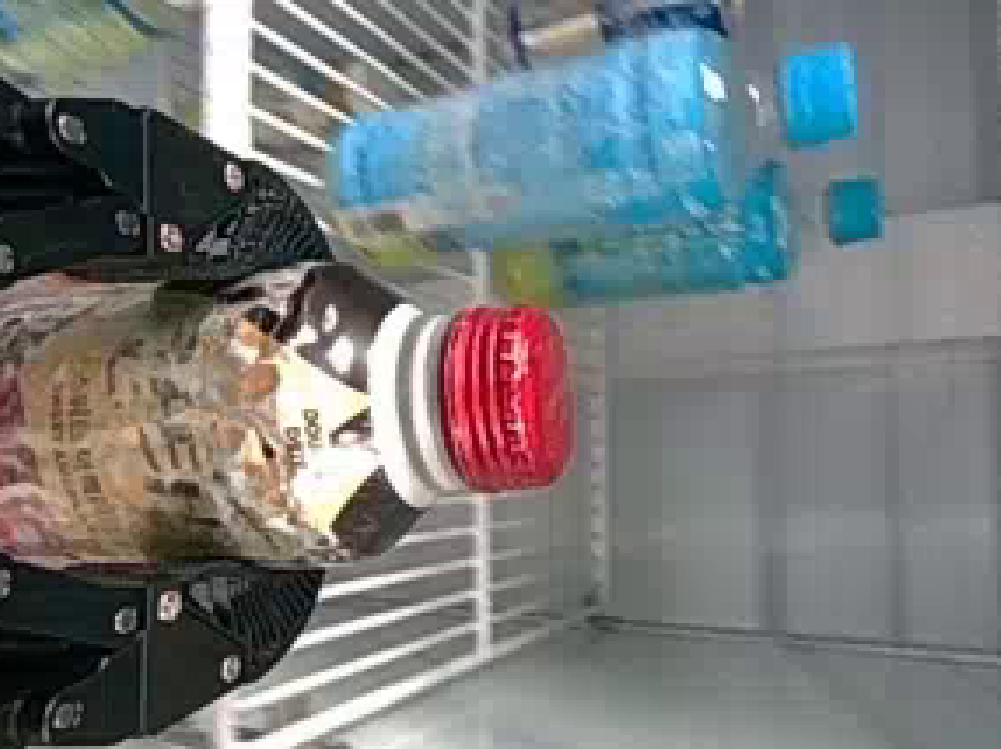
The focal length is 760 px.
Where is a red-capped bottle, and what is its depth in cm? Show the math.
Position in the image: (190, 425)
Edges: (257, 278), (257, 558)
Span in pixels = 558 - 278 = 280 px
Real span ≈ 5.6 cm
Distance = focal length × real span / span in pixels = 760 × 5.6 / 280 = 15.2 cm
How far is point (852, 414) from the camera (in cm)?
49.9
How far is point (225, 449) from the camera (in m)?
0.142
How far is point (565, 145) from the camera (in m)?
0.268
